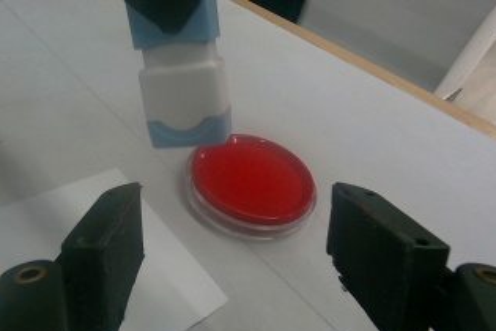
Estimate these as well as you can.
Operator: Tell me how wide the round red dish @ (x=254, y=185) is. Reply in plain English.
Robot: The round red dish @ (x=254, y=185) measures 8 centimetres across.
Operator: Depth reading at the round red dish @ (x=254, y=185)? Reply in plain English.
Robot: The distance from the camera to the round red dish @ (x=254, y=185) is 20 centimetres.
